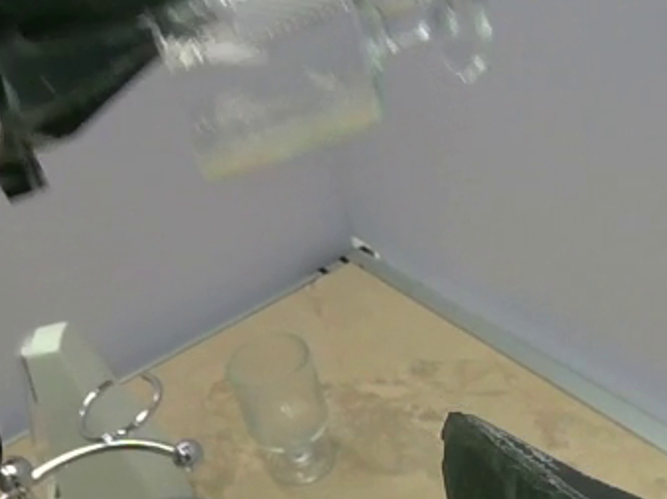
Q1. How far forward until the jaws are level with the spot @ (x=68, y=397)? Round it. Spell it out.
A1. Twenty-four centimetres.

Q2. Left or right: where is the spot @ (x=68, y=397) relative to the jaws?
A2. Left.

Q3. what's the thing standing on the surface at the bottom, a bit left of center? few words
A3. a clear footed glass

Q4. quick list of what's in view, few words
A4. clear glass vessel, footed glass, metal ring fixture, dark gripper parts, tan surface, pale walls

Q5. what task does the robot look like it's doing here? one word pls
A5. Pouring

